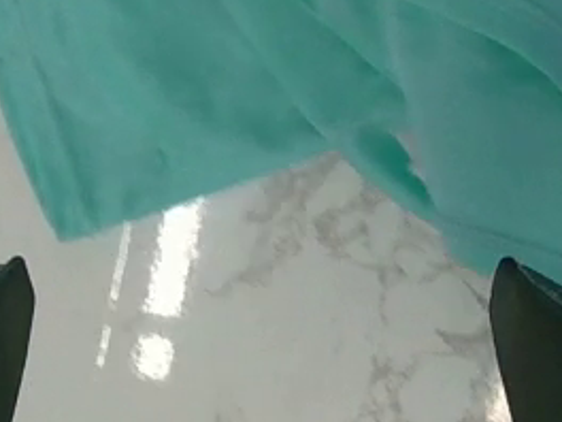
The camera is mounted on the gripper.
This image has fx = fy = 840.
Measured from the camera, the farther of the spot at pixel 175,103 and the spot at pixel 475,11 is the spot at pixel 175,103.
The spot at pixel 90,254 has a depth from the camera of 0.332 m.
Seen from the camera, the spot at pixel 130,212 lies at a depth of 0.323 m.
Seen from the camera, the spot at pixel 369,163 lies at a depth of 0.289 m.
From the viewpoint of this photo, the spot at pixel 9,33 is 0.323 m away.
Relative to the camera, the spot at pixel 1,43 sits at a depth of 0.325 m.
Between the spot at pixel 1,43 and the spot at pixel 90,254, the distance is 0.091 m.
